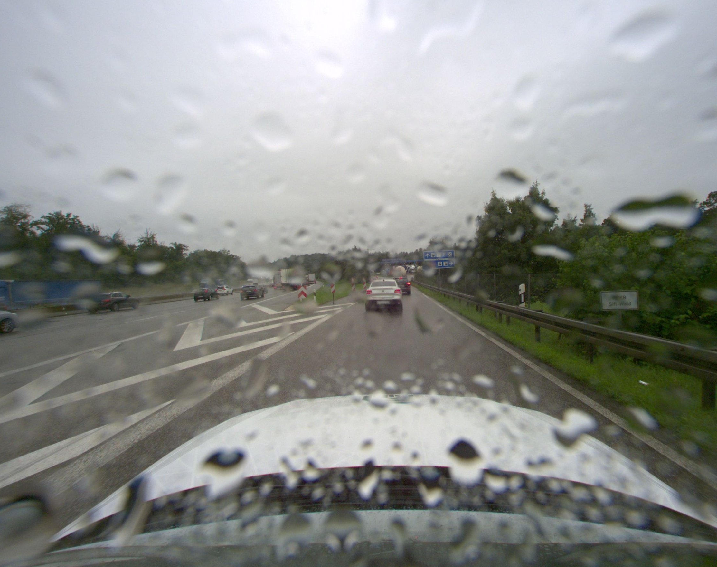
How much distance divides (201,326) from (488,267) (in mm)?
15570

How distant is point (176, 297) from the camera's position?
44.9 m

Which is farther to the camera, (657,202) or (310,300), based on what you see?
(310,300)

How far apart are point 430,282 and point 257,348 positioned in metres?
29.7

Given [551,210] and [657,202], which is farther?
[551,210]

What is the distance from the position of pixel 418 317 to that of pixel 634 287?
281 inches

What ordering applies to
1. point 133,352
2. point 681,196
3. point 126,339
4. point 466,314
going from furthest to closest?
point 466,314 → point 126,339 → point 133,352 → point 681,196

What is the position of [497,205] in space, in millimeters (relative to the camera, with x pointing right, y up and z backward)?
(8494, 4678, -18172)

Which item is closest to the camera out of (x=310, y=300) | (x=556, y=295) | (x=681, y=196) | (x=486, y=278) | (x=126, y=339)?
(x=681, y=196)

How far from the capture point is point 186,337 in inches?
368

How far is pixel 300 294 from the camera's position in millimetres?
19494

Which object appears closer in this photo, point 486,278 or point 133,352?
point 133,352

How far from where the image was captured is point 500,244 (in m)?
19.6

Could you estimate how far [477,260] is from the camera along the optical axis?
19486mm

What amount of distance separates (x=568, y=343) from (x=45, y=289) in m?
57.9

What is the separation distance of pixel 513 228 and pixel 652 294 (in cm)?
1625

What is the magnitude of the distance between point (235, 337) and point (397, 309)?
709 cm

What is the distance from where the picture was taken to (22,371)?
6.63 m

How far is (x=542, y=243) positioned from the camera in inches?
640

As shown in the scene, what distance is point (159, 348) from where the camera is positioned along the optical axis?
8.02 meters

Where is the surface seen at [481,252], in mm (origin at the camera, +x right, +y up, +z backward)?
(8781, 2151, -21410)

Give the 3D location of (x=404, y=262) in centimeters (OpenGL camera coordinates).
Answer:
(827, 369, -5394)

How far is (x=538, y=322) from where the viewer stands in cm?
705
